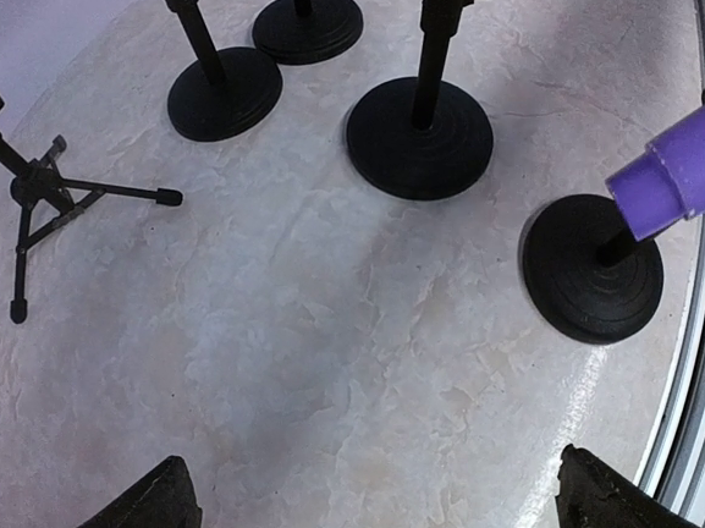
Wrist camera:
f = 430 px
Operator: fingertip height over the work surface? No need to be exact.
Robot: around 17 cm
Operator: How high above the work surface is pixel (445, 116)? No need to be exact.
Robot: around 2 cm
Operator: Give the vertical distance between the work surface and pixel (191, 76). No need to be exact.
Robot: around 2 cm
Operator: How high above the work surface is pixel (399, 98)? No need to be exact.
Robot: around 2 cm
